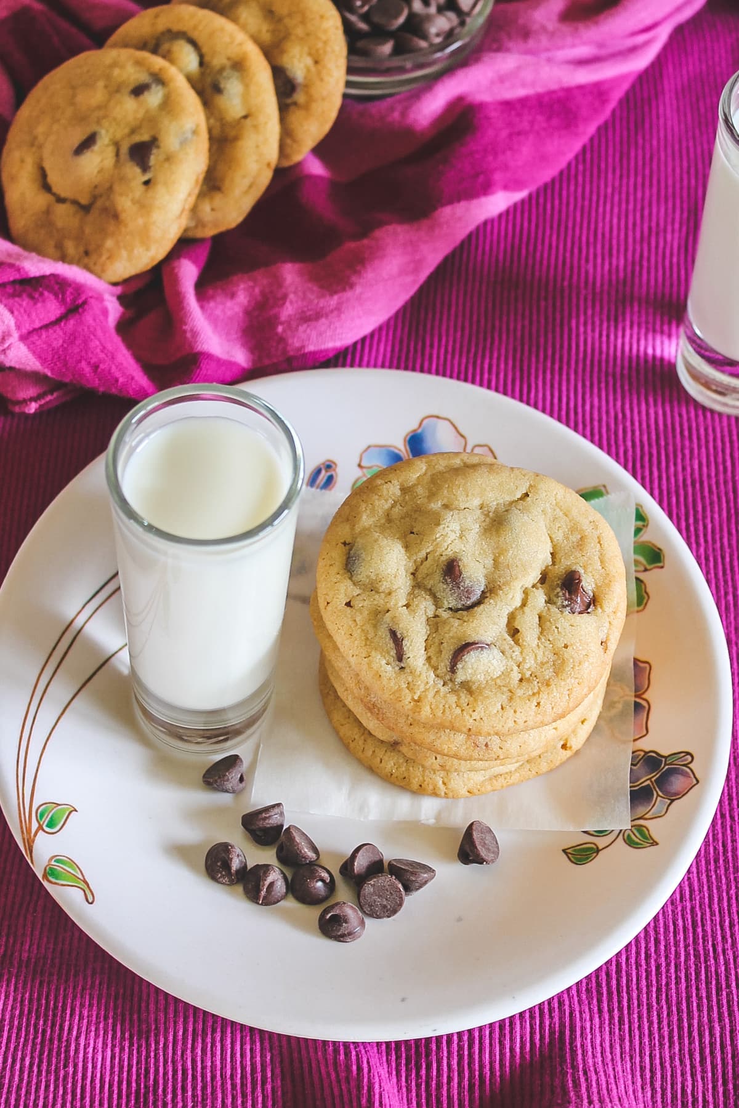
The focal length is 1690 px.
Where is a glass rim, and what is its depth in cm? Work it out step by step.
Pixel: (194, 396)
Edges: (108, 451), (303, 471)
Size in the image = sqrt((303 - 108)**2 + (471 - 451)**2) = 196 px
Physical size ~ 4.4 cm
Depth = focal length * physical size / size in the image = 1690 * 4.4 / 196 = 37.9 cm
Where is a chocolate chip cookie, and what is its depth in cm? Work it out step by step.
Pixel: (471, 593)
Edges: (325, 537), (615, 646)
Size in the image = sqrt((615 - 325)**2 + (646 - 537)**2) = 310 px
Physical size ~ 7.6 cm
Depth = focal length * physical size / size in the image = 1690 * 7.6 / 310 = 41.4 cm
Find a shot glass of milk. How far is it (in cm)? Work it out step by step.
Pixel: (205, 558)
Edges: (202, 747), (205, 388)
Size in the image = sqrt((205 - 202)**2 + (747 - 388)**2) = 359 px
Physical size ~ 8.3 cm
Depth = focal length * physical size / size in the image = 1690 * 8.3 / 359 = 39.1 cm
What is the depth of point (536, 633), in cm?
40.6
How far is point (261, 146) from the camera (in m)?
0.510
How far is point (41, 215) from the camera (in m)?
0.505
